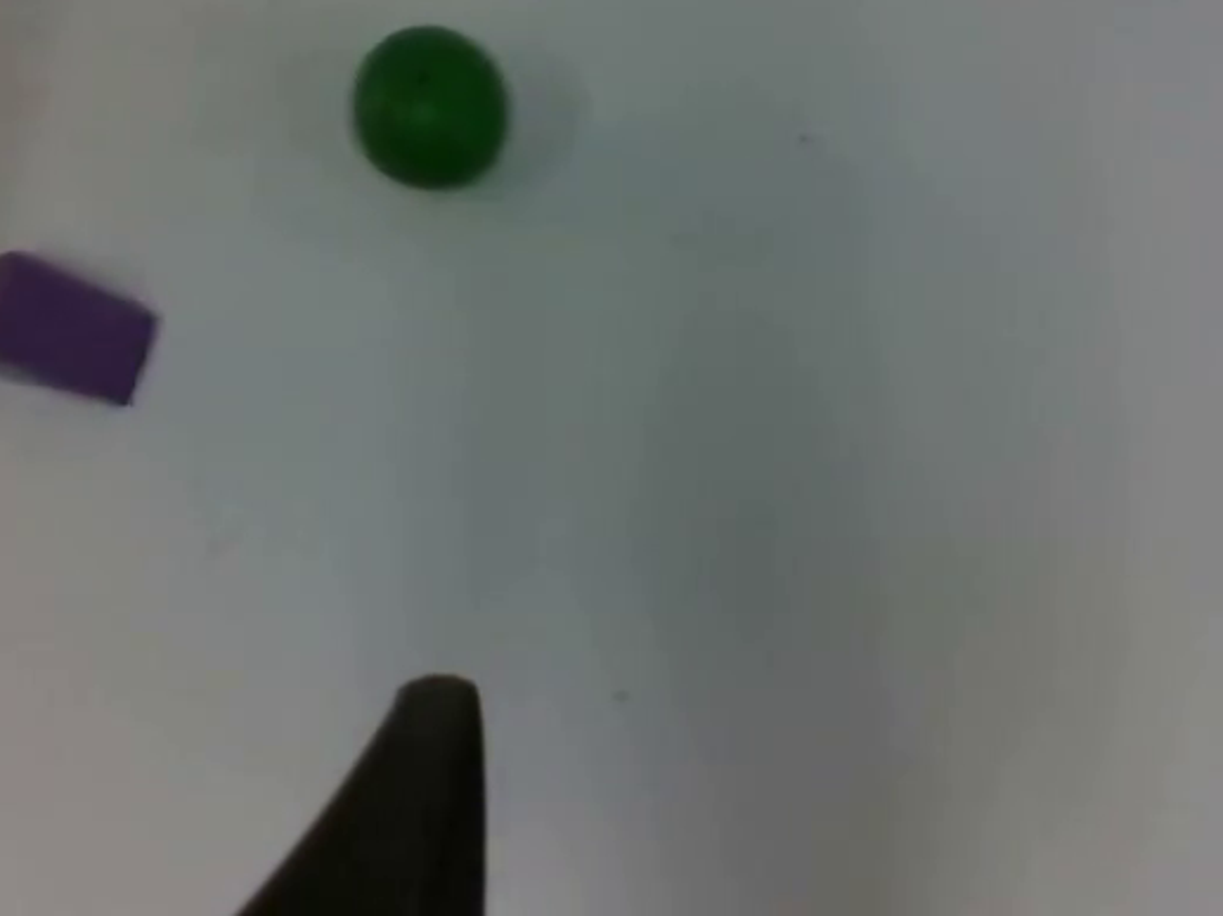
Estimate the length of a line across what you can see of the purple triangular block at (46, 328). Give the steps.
Physical size ≈ 3.1 cm
Endpoints: (33, 383), (61, 268)
Size in the image = √((61 − 33)² + (383 − 268)²) = 118 px
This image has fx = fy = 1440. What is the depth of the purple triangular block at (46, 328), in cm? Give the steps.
Depth = focal length × physical size ÷ size in the image = 1440 × 3.1 ÷ 118 = 37.8 cm
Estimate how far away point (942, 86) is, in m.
0.42
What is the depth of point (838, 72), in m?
0.43
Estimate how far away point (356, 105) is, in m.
0.40
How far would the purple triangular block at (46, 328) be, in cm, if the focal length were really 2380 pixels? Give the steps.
Depth = focal length × physical size ÷ size in the image = 2380 × 3.1 ÷ 118 = 62.5 cm
